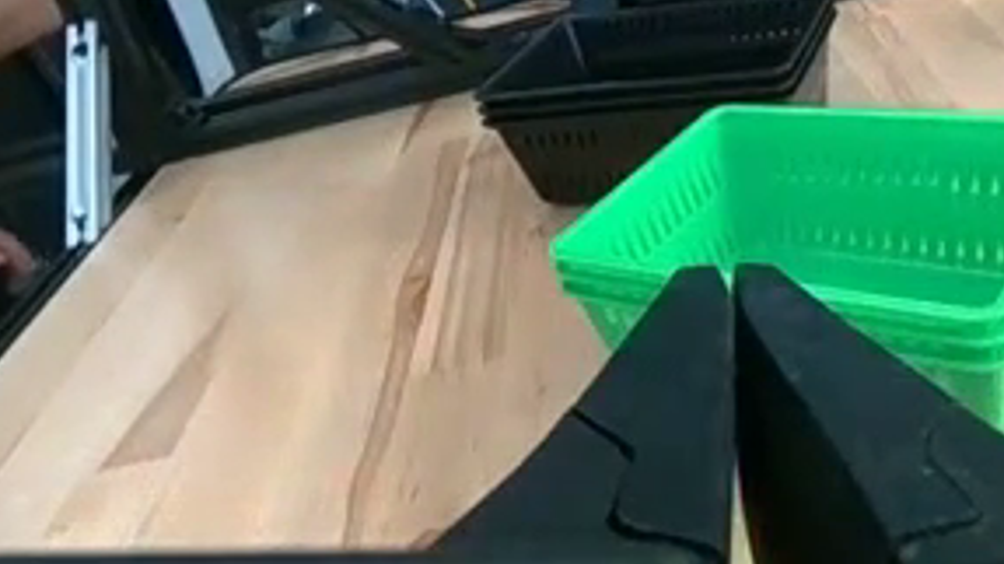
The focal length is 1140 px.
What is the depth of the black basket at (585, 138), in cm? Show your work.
Physical size ≈ 17.1 cm
Opposite edges: (509, 142), (826, 3)
Apparent size = sqrt((826 - 509)^2 + (142 - 3)^2) = 346 px
Distance from the camera = focal length * physical size / apparent size = 1140 * 17.1 / 346 = 56.3 cm
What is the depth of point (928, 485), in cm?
6.4
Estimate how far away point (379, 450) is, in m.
0.410
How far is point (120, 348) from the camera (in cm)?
53.4
